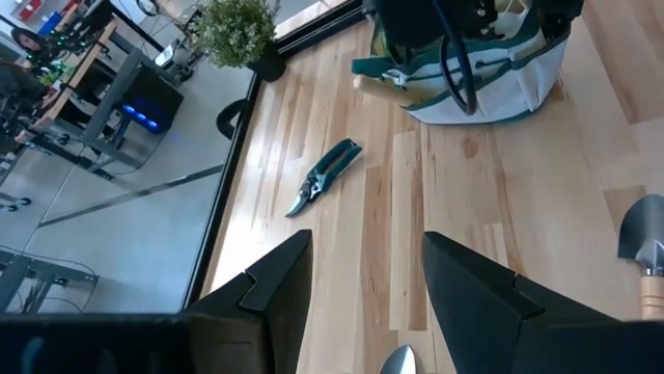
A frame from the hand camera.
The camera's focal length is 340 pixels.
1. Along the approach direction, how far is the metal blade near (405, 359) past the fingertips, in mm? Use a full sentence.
Measured along the approach axis, the fingertips are short of the metal blade near (405, 359) by 174 mm.
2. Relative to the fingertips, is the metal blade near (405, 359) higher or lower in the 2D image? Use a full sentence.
In the 2D image, the metal blade near (405, 359) appears lower than the fingertips.
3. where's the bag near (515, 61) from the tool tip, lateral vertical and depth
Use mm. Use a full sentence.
Reaching the bag means the fingers travel 169 mm right, 62 mm up and 259 mm forward.
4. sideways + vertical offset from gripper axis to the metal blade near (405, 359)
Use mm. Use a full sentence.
The horizontal and vertical correction to target the metal blade near (405, 359) is 64 mm right and 234 mm down.
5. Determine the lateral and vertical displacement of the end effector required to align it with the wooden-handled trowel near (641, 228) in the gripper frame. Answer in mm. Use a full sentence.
To line the gripper up with the wooden-handled trowel near (641, 228) in its own frame, it should move 264 mm right and 78 mm down.
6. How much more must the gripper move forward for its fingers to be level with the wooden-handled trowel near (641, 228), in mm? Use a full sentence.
Counting only the direction the gripper points, the wooden-handled trowel near (641, 228) is ahead of the jaw tips by 171 mm.
